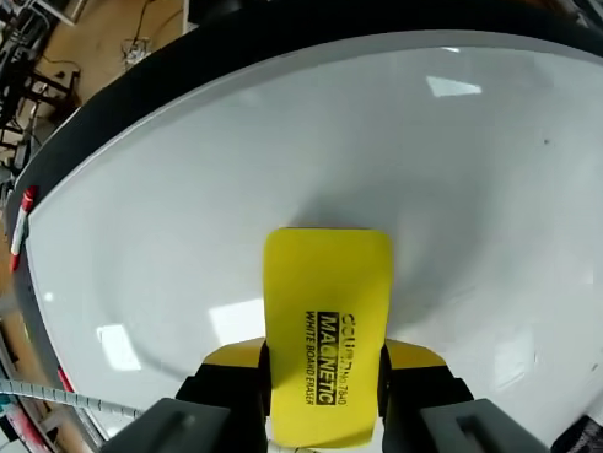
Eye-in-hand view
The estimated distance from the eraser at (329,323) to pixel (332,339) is 0.006 m.
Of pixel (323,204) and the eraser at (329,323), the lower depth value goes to the eraser at (329,323).
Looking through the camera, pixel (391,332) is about 0.127 m away.
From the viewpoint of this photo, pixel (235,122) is 0.136 m away.
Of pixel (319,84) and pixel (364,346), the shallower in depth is pixel (364,346).
